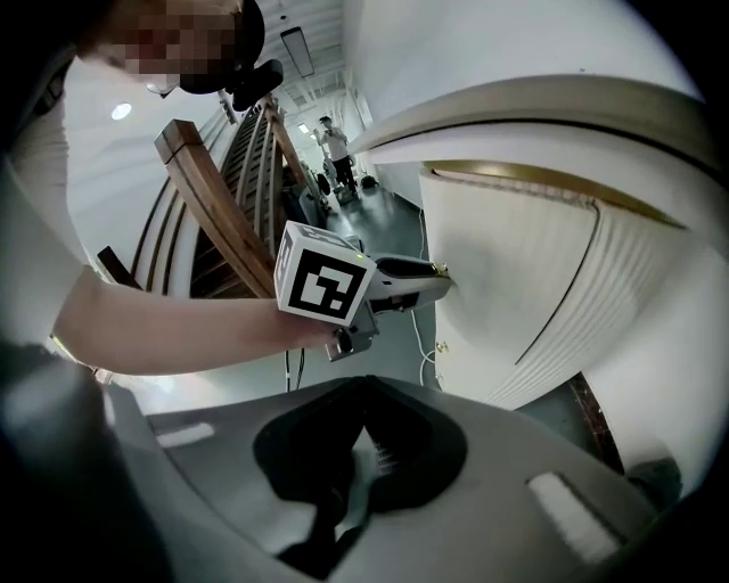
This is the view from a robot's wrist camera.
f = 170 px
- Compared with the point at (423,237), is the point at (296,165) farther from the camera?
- Yes
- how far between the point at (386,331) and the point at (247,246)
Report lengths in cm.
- About 85 centimetres
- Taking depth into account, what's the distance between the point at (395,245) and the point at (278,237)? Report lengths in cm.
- About 106 centimetres
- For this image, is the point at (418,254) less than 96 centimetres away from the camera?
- No
